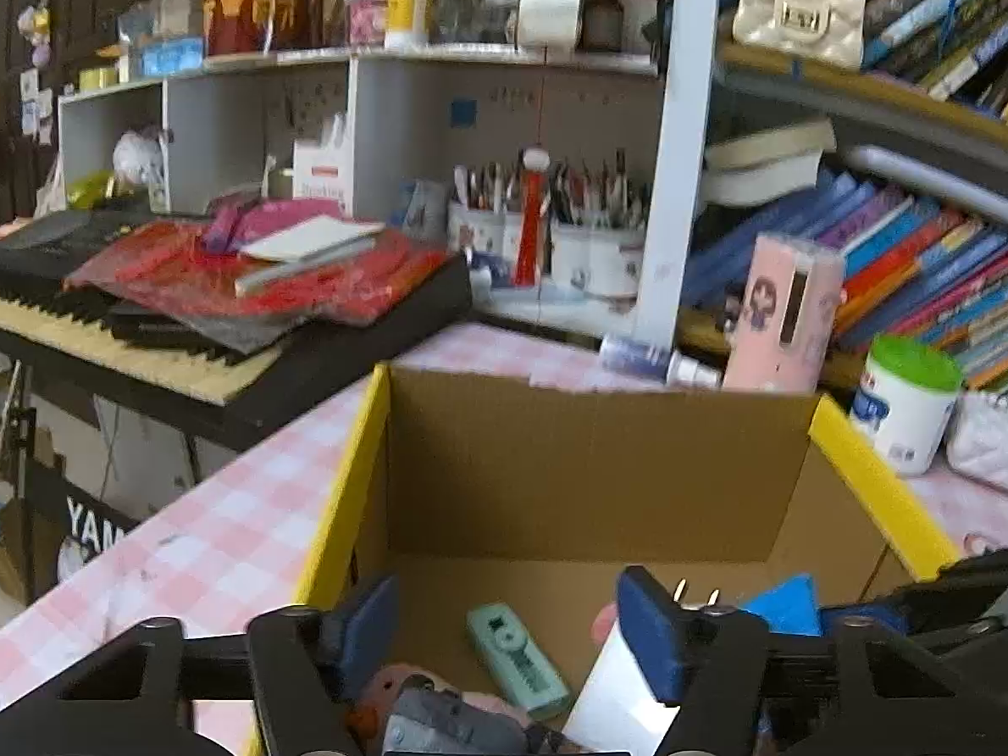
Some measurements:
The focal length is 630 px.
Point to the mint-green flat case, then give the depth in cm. (517,663), 28.4 centimetres
